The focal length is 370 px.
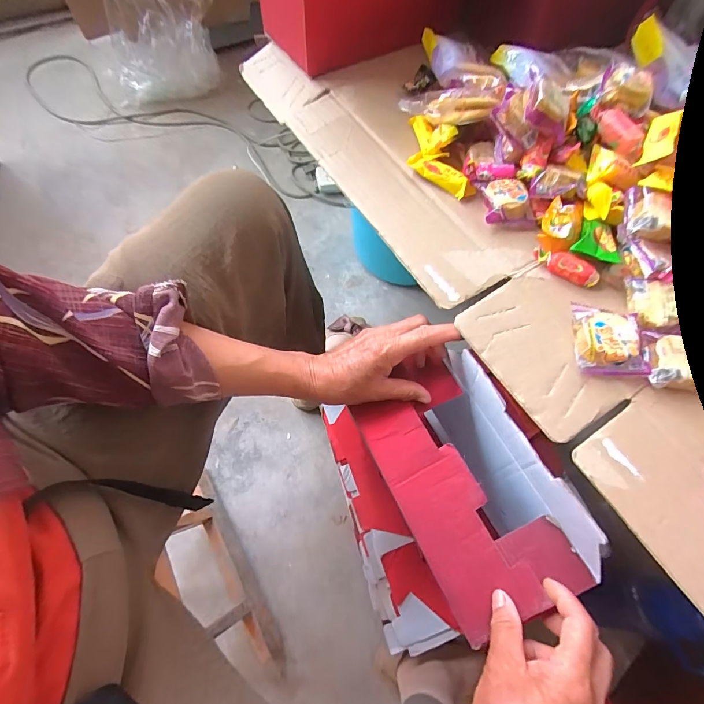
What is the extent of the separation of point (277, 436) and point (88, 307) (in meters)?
0.51

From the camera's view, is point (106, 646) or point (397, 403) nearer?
point (106, 646)

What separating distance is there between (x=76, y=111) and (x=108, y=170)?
222mm

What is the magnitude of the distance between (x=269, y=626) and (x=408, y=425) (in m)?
0.47

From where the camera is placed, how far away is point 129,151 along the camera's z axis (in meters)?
1.11

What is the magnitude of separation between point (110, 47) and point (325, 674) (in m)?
1.69

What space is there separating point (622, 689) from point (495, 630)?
1.787ft

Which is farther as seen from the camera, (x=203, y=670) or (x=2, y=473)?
(x=203, y=670)

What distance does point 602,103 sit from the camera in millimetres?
364

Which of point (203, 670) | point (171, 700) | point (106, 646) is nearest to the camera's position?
point (106, 646)

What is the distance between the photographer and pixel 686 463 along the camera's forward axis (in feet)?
0.92

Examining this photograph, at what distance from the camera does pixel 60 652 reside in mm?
222

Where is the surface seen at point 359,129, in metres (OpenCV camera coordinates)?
(0.009, -0.264, 0.441)

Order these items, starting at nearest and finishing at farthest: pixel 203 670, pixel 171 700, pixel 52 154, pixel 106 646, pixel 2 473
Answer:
1. pixel 2 473
2. pixel 106 646
3. pixel 171 700
4. pixel 203 670
5. pixel 52 154

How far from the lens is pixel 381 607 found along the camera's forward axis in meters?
0.54

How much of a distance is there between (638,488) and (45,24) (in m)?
1.82

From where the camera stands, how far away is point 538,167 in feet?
1.19

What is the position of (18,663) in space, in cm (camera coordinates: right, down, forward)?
(-15.1, 14.1, 16.8)

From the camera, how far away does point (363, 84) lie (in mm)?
478

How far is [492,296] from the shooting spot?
0.34 m

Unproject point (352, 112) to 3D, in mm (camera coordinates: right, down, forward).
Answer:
(1, -295, 459)

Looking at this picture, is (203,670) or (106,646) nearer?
(106,646)

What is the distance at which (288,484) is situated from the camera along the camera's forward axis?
70.6 centimetres
